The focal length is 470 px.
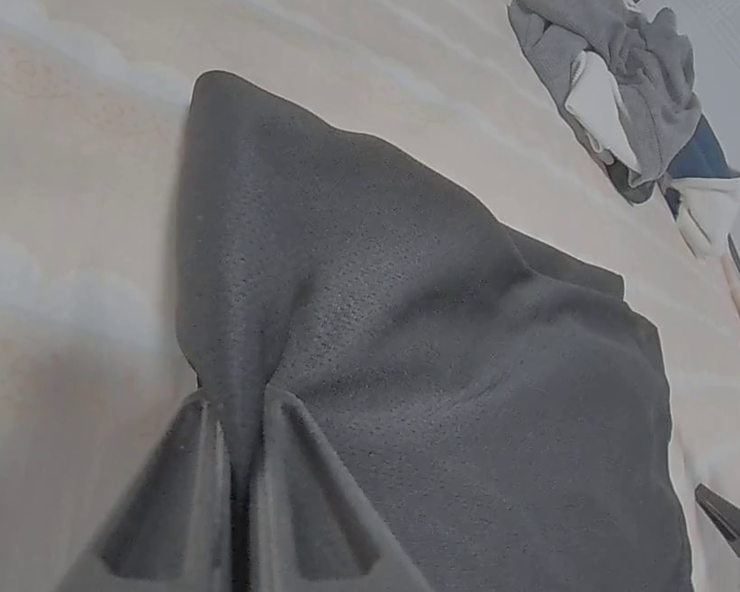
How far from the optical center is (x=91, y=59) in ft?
0.356

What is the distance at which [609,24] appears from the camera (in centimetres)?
43.1

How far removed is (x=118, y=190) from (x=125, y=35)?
59mm

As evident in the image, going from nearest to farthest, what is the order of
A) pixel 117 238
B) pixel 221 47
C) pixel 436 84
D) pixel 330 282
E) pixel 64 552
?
pixel 64 552 → pixel 117 238 → pixel 330 282 → pixel 221 47 → pixel 436 84

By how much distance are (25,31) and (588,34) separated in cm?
50.9

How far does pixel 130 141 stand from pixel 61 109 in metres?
0.022

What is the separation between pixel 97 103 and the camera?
0.107 metres

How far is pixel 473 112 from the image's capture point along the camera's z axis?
0.278 metres

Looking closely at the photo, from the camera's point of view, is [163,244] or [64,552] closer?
[64,552]

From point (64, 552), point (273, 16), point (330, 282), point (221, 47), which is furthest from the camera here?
point (273, 16)

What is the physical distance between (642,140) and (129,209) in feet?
1.500

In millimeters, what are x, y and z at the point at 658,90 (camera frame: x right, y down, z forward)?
(299, -180, 421)

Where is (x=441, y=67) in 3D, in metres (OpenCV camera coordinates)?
(0.050, -0.138, 0.273)

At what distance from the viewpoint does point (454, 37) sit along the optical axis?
0.312 meters

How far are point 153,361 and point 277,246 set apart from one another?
41 millimetres

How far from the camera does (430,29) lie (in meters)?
0.286

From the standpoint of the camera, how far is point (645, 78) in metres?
0.418

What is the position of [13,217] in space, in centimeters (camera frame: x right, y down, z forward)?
(-8.0, -1.4, 8.6)

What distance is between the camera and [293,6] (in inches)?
7.38

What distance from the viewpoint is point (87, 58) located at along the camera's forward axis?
0.353 ft

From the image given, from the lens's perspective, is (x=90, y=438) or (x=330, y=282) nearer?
(x=90, y=438)

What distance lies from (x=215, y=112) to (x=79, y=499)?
4.13 inches

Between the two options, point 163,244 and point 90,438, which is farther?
point 163,244
